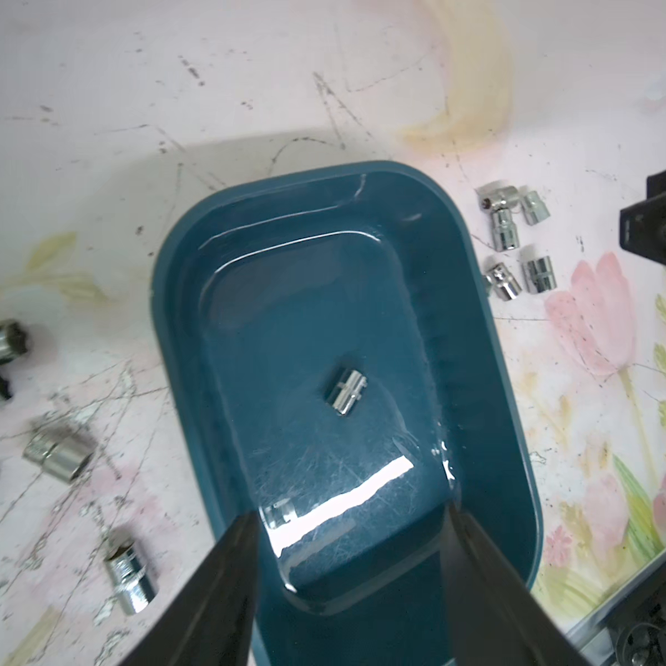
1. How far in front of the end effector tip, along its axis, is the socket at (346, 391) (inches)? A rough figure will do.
The socket at (346, 391) is 5 in ahead.
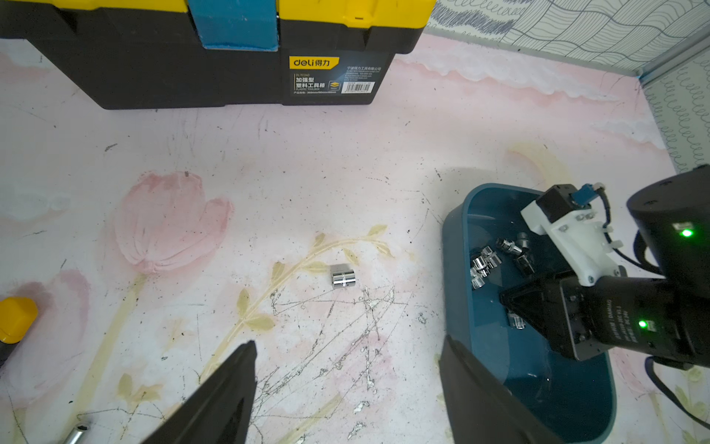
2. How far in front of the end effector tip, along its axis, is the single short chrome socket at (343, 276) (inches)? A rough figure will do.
The single short chrome socket at (343, 276) is 6 in ahead.
